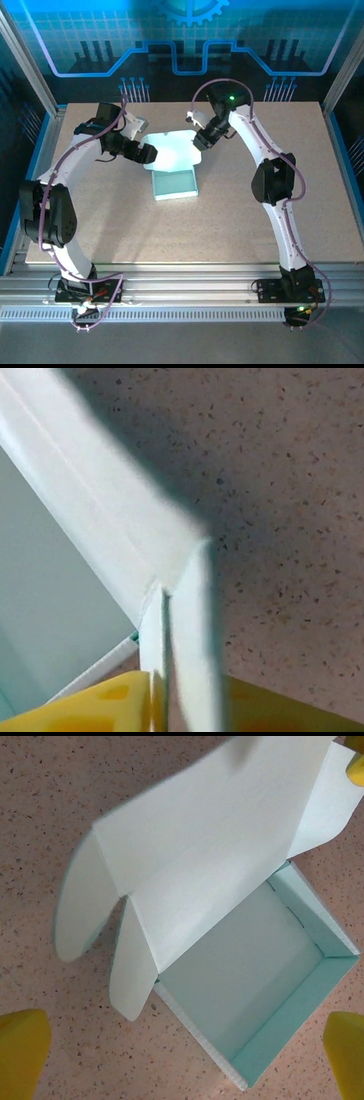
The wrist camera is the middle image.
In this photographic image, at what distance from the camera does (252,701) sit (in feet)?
0.25

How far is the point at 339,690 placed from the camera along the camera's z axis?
193 mm

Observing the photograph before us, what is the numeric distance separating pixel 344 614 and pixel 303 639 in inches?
0.84

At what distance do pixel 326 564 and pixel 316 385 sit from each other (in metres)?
0.08

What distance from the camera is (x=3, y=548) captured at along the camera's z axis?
0.23 metres

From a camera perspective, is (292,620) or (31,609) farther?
(31,609)

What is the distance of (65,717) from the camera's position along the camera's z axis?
7.2 centimetres

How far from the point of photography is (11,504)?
230mm

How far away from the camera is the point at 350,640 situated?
0.629ft

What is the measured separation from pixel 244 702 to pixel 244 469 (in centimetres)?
14.1

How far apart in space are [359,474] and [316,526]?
1.14 inches

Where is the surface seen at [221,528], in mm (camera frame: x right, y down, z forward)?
(19, -11, 204)

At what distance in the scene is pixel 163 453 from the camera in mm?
210

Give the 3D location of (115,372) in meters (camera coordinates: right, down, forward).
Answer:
(-0.035, -0.092, 0.214)

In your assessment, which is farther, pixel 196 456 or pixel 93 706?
pixel 196 456

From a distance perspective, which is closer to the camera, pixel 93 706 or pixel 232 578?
pixel 93 706

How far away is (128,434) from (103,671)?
11.6cm

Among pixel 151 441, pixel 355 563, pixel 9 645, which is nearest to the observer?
pixel 355 563

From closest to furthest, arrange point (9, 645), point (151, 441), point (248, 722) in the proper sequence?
point (248, 722) < point (151, 441) < point (9, 645)

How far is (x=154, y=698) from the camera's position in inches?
3.34

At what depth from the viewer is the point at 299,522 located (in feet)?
0.64

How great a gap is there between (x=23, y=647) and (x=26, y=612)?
2.0 cm

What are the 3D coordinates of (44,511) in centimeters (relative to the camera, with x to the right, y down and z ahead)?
(-7.4, -2.1, 22.5)
